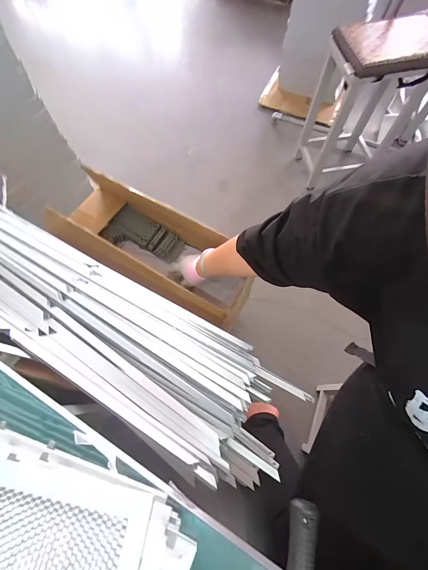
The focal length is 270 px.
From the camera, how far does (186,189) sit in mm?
1458

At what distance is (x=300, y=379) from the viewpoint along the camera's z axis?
97.4cm

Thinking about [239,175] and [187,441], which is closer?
[187,441]

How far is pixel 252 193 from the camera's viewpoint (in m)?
1.442

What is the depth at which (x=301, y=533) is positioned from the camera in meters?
0.234

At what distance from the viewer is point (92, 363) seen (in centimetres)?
40.1

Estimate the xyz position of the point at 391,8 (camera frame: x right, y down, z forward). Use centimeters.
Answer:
(103.3, -161.2, 159.5)

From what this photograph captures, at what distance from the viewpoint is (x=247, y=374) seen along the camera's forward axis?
1.417 feet

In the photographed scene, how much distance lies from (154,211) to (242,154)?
3.061 feet

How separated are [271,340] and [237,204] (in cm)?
77.5

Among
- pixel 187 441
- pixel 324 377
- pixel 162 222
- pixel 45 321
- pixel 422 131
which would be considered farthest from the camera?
pixel 422 131

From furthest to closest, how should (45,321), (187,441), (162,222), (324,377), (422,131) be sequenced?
(422,131) > (324,377) > (162,222) > (45,321) > (187,441)

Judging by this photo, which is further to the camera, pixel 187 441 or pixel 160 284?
pixel 160 284

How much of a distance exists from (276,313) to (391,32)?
975 millimetres

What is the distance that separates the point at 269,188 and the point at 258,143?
273 mm

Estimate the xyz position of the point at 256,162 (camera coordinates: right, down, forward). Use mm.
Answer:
(236, -684, 1504)

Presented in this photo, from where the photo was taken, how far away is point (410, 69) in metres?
0.850

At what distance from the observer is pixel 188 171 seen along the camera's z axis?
1.439 metres

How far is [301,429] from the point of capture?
2.992 feet

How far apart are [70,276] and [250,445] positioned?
422 mm

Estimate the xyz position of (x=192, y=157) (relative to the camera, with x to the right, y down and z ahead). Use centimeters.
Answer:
(-11.2, -66.1, 140.1)

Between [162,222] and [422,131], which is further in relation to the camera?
[422,131]

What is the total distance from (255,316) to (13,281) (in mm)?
763
